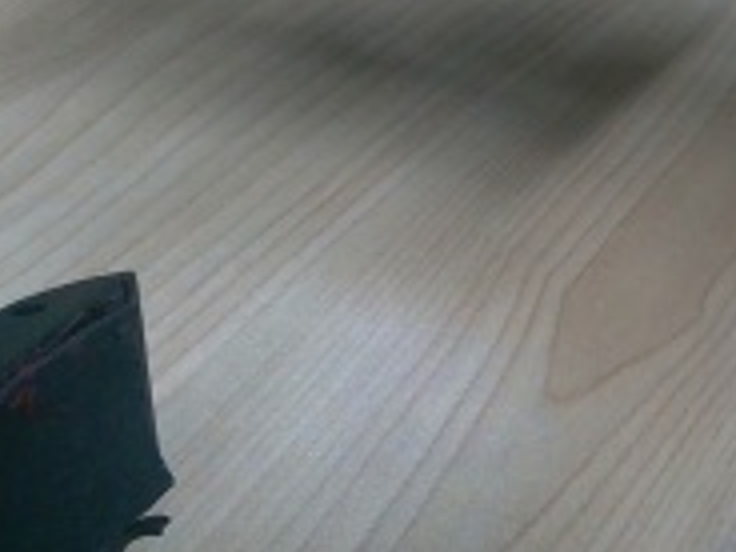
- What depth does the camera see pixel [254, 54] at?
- 0.207 metres
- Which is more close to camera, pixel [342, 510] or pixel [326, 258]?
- pixel [342, 510]
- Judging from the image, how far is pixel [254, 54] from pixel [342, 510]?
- 0.118 metres
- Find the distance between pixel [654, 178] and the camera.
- 0.176 metres
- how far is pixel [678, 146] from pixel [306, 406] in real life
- 0.100 metres
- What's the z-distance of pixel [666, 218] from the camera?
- 0.168 metres
